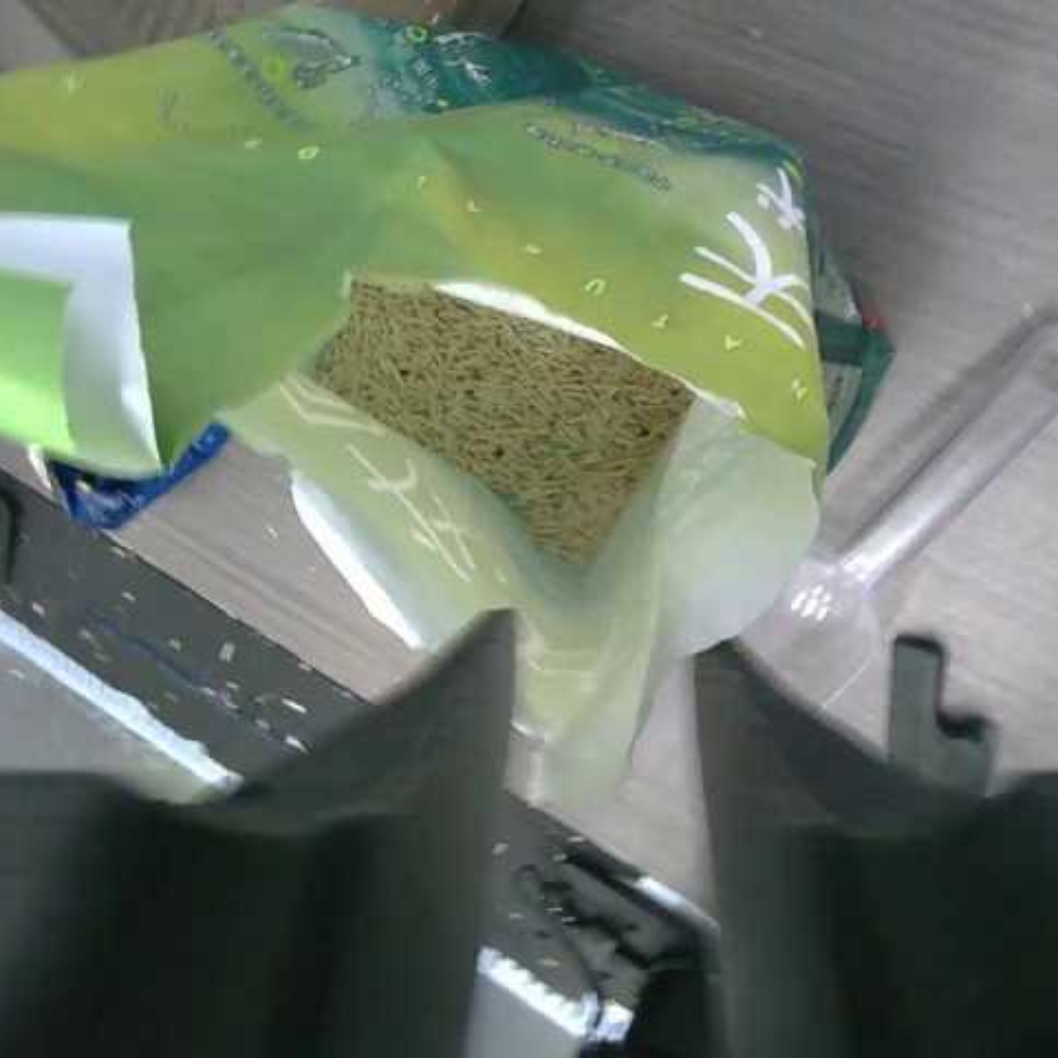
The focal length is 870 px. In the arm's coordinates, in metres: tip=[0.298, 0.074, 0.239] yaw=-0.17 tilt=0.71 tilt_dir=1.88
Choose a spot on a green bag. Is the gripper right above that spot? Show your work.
Green bag: pixel (177, 203)
Spot straight below the gripper: (814, 442)
Error right in the picture ≈ -0.079 m
Error up in the picture ≈ 0.073 m
Picture right, in the arm's axes = (cos(yaw), sin(yaw)) = (cos(-0.17), sin(-0.17)) = (0.986, -0.169)
Picture up, in the arm's axes = (-sin(yaw), cos(yaw)) = (0.169, 0.986)
Move = error right × picture right + error up × picture up = -0.079 × (0.986, -0.169) + 0.073 × (0.169, 0.986) = (-0.066, 0.085) m
Goal = tip + move = (0.298, 0.074) + (-0.066, 0.085) = (0.232, 0.159) m
Length of the move = √((-0.066)² + 0.085²) = 0.108 m
Lined up (within 0.02 m)? 0.108 ≥ 0.02, so no
